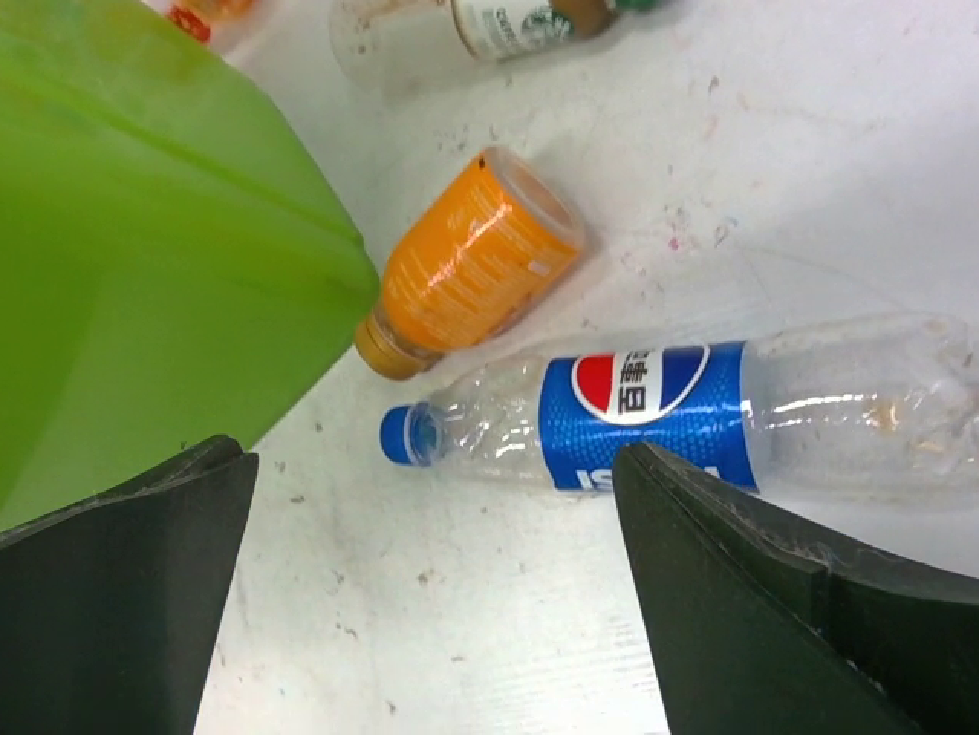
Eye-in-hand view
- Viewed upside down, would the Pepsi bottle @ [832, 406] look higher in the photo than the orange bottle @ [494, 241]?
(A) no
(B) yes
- B
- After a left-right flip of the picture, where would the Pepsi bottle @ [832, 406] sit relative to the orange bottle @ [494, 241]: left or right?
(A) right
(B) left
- B
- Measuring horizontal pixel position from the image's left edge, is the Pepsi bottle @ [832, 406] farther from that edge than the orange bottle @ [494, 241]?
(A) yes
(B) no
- A
